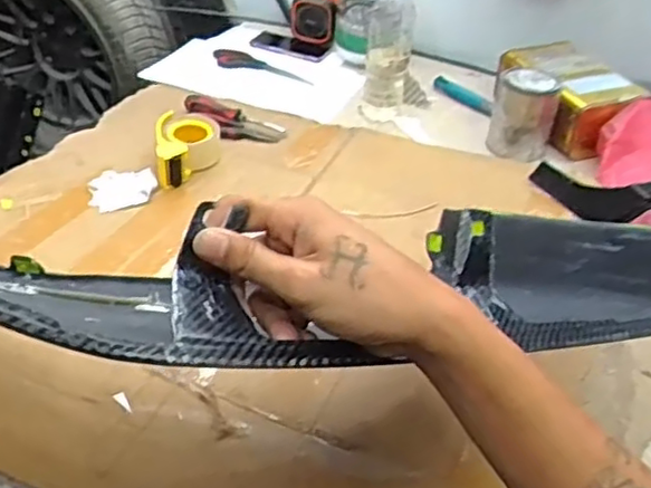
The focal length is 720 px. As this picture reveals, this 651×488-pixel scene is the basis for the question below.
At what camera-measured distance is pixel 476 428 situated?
376 mm

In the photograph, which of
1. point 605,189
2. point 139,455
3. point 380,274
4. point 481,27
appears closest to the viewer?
point 380,274

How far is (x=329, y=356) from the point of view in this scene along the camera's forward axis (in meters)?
0.389

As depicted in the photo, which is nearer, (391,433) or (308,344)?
(308,344)

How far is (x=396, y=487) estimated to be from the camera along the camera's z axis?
0.721 meters

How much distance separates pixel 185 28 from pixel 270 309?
61.65 inches

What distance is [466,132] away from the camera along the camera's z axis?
4.431 feet

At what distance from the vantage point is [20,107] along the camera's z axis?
183.5 cm

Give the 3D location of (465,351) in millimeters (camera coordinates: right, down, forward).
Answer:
(69, 53, 358)

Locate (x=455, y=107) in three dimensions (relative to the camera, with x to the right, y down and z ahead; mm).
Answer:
(251, -264, 1393)

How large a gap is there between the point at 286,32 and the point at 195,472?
1.176 meters

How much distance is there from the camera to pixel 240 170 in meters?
1.134

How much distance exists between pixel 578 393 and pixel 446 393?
0.526 metres

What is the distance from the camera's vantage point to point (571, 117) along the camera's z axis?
1.242 metres

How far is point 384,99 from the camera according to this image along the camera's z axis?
1251mm

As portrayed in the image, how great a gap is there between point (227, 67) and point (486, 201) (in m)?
0.618

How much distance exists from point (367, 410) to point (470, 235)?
1.110 ft

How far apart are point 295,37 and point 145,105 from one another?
486 millimetres

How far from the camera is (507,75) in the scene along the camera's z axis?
4.055 ft

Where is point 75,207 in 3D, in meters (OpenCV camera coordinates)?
(-0.360, -0.053, 1.038)

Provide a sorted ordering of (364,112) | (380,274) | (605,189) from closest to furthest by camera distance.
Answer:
(380,274), (605,189), (364,112)

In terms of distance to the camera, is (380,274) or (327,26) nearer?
(380,274)

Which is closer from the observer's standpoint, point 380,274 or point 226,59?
point 380,274
